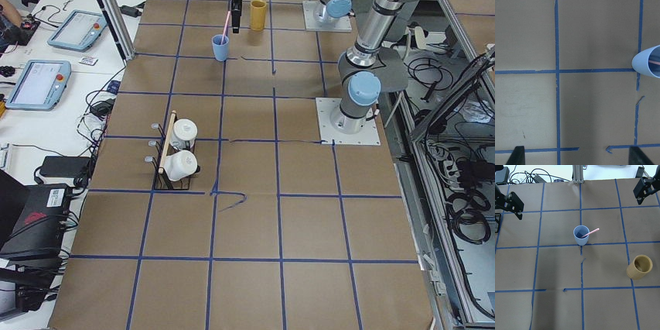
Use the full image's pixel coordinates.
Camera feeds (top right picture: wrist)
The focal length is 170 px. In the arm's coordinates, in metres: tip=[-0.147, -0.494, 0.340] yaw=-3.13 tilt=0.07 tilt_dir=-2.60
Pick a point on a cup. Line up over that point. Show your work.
Cup: pixel (642, 62)
Spot straight below the gripper: (560, 99)
Error right in the image ≈ 0.205 m
Error up in the image ≈ 0.100 m
Image right, in the arm's axes = (cos(yaw), sin(yaw)) = (cos(-3.13), sin(-3.13)) = (-1.000, -0.012)
Image up, in the arm's axes = (-sin(yaw), cos(yaw)) = (0.012, -1.000)
Move = error right × image right + error up × image up = 0.205 × (-1.000, -0.012) + 0.100 × (0.012, -1.000) = (-0.204, -0.102) m
Target = tip + move = (-0.147, -0.494) + (-0.204, -0.102) = (-0.351, -0.596) m
Length of the move = √((-0.204)² + (-0.102)²) = 0.228 m
Lined up to begin with (within 0.02 m)? 0.228 ≥ 0.02, so no
